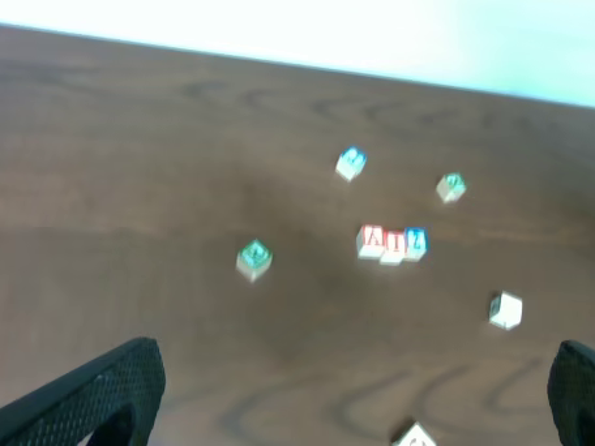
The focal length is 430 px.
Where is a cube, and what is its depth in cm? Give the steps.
Pixel: (508, 307)
Edges: (505, 292), (505, 329)
Apparent span = 329 - 292 = 37 px
Real span ~ 5.0 cm
Depth = focal length * real span / apparent span = 430 * 5.0 / 37 = 58.1 cm
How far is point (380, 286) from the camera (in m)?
0.555
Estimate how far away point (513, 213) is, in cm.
69.2
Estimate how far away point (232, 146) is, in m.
0.612
